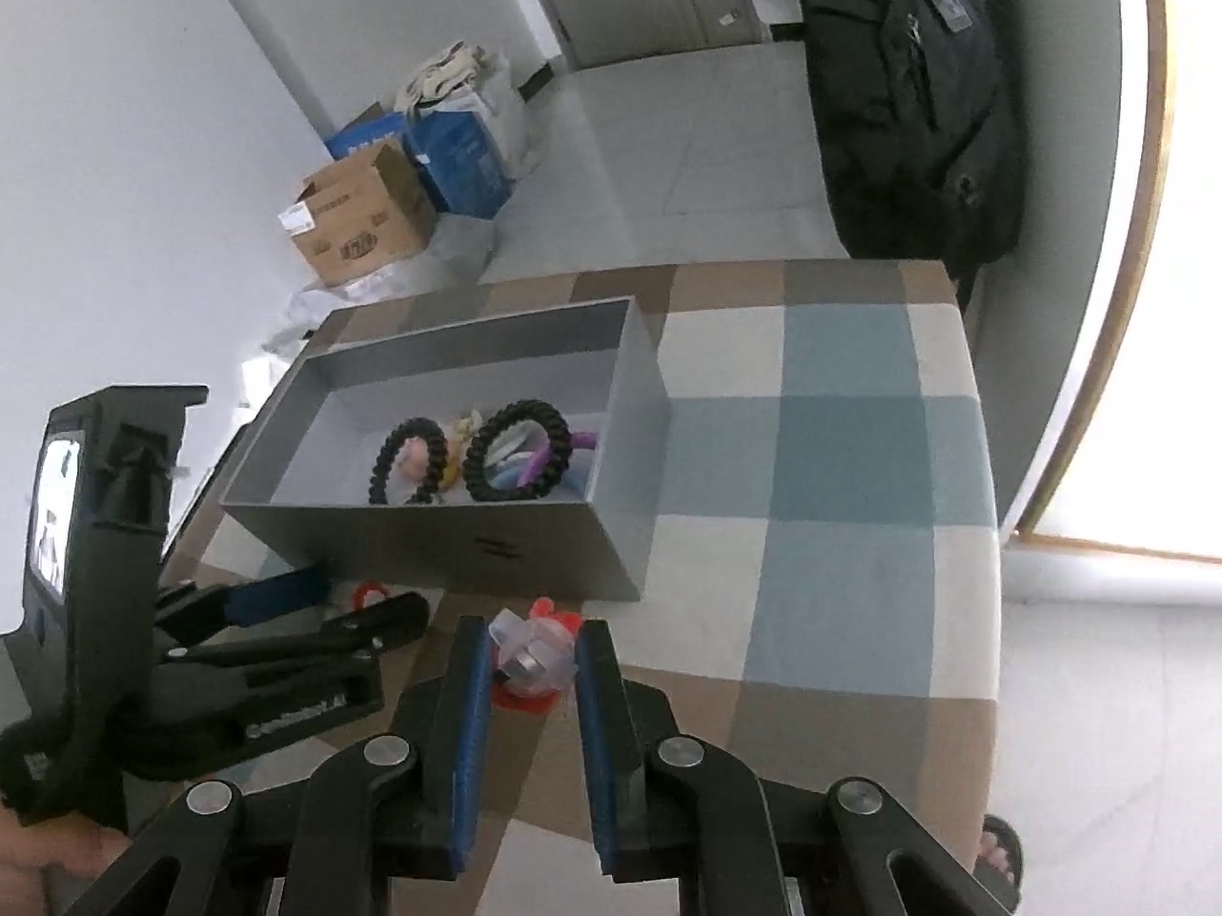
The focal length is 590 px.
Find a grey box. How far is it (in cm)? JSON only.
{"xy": [299, 481], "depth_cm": 28.6}
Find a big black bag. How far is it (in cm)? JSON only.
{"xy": [919, 133], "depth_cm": 28.5}
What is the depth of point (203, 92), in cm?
88.6
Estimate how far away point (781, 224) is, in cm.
98.1
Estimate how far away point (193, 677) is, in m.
0.14
